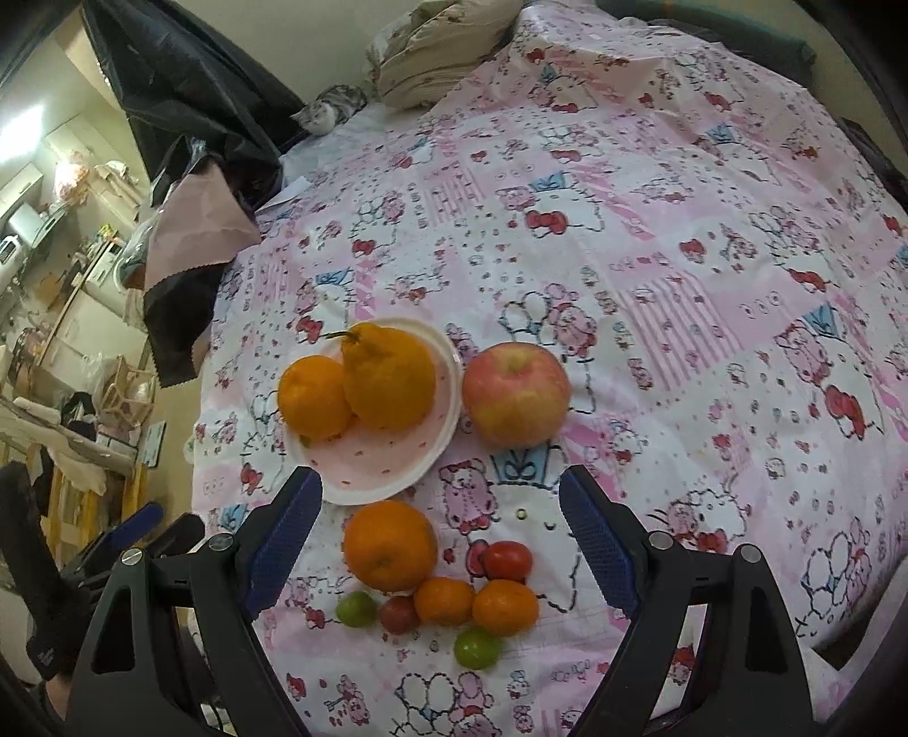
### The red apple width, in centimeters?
7.8

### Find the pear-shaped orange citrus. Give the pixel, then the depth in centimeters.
(389, 377), 27.0 centimetres

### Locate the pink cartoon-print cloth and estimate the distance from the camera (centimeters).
(653, 227), 29.5 centimetres

